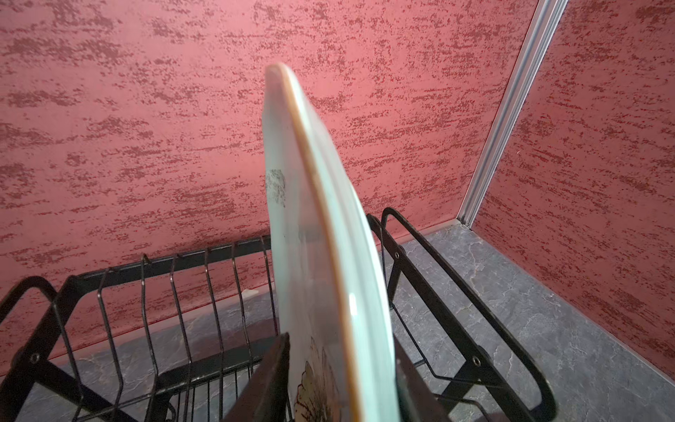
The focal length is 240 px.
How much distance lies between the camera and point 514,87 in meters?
0.519

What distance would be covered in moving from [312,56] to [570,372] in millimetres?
594

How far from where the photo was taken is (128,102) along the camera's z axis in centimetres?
25.9

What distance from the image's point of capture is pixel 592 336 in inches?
16.62

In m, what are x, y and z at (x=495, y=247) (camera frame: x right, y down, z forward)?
(0.450, 0.098, 0.663)

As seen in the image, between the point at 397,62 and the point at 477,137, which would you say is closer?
the point at 397,62

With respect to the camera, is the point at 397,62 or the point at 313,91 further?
the point at 397,62

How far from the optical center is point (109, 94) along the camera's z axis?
25.0 cm

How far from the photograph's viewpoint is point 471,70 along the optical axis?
1.489ft

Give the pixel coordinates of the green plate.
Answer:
[310,226]

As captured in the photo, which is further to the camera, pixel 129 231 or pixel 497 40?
pixel 497 40

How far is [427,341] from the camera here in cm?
40.5

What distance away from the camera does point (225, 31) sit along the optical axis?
26.4cm

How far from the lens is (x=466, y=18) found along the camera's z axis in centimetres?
39.2

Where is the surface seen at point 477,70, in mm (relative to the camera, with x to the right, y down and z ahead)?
(278, -253, 463)

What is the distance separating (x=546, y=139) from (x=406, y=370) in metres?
0.643

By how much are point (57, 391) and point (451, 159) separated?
0.658 meters

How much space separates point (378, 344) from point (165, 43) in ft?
1.085
